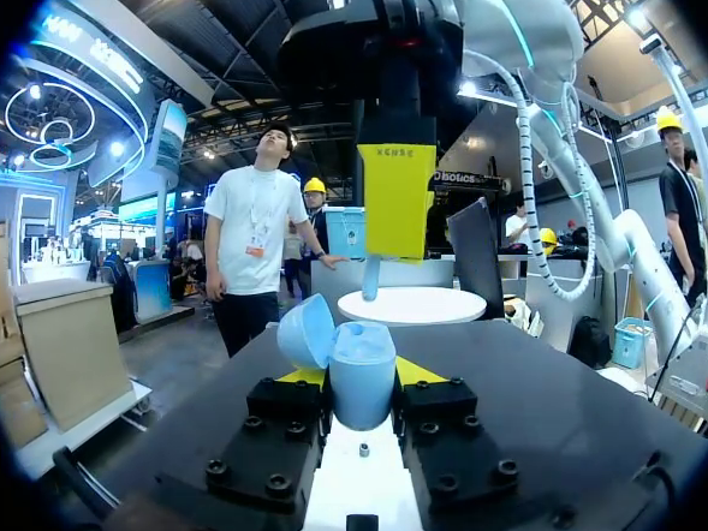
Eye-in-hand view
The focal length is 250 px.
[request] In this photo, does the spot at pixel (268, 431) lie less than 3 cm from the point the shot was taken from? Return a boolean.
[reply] False
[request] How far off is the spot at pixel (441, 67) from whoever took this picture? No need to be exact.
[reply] 9 cm.
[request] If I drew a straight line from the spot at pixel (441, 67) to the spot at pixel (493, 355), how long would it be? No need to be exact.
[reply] 50 cm.
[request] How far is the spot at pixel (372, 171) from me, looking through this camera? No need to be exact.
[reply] 8 cm.
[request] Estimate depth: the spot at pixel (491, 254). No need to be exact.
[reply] 88 cm.
